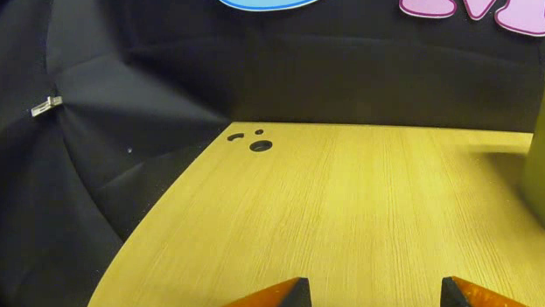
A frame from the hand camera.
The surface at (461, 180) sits 43.4 centimetres from the camera.
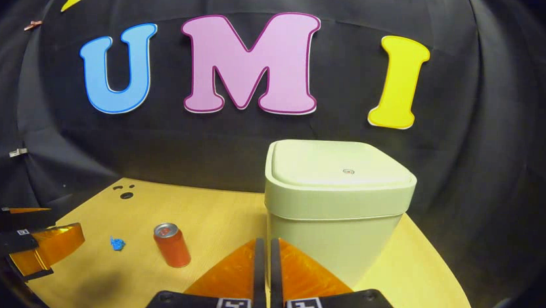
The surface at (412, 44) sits 40.8 centimetres from the camera.
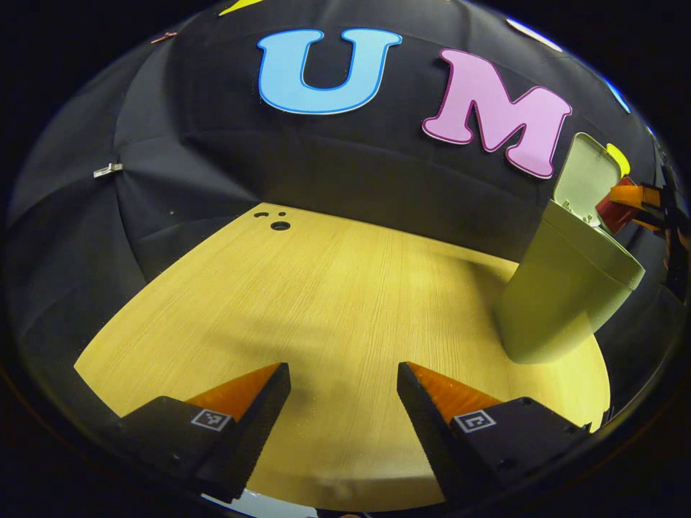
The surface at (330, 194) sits 59.9 centimetres from the camera.
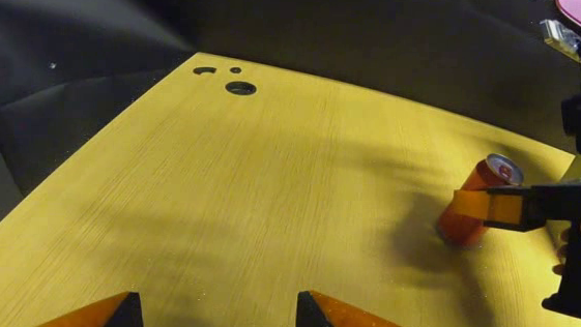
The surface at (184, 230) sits 30.2 centimetres from the camera.
